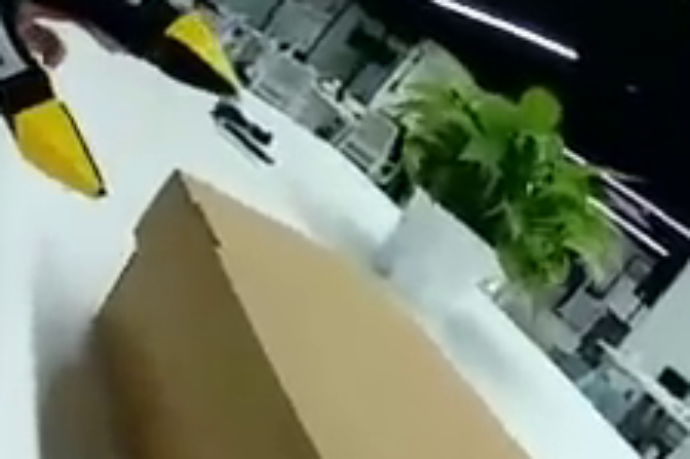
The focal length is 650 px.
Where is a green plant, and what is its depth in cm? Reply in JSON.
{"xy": [485, 152], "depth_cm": 79.3}
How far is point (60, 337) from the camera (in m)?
0.295
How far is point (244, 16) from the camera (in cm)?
513.1
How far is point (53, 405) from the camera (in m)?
0.251
